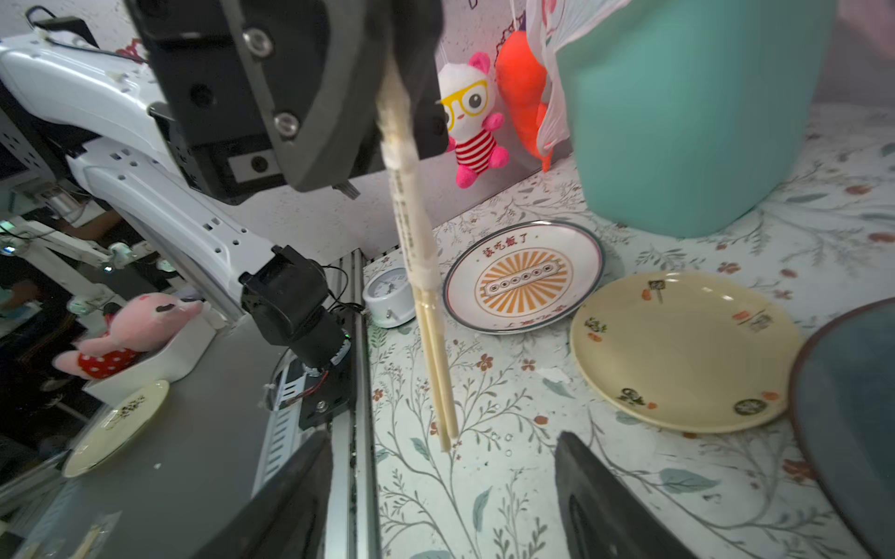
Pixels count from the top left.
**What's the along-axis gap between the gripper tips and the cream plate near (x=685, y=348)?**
approximately 14.5 cm

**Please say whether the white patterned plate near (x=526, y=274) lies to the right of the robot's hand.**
yes

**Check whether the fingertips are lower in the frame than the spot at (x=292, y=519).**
no

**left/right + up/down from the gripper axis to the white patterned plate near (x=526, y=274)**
10.4 cm right; 9.4 cm down

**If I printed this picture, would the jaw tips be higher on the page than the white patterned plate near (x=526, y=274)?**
no

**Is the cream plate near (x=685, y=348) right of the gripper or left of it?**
right

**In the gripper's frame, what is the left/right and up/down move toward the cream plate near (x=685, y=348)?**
19.8 cm right; 7.9 cm down

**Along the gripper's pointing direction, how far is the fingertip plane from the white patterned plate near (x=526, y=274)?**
approximately 30.1 cm

